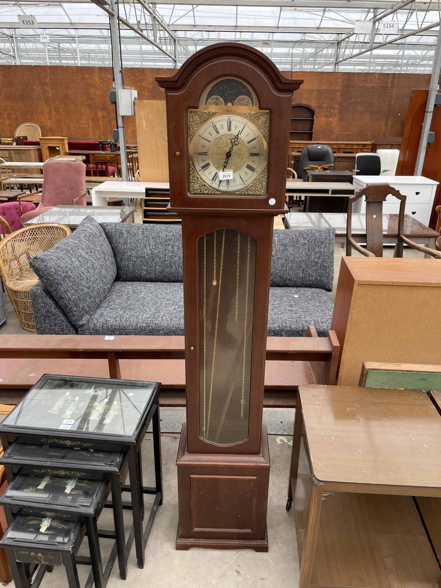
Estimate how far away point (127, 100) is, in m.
4.859
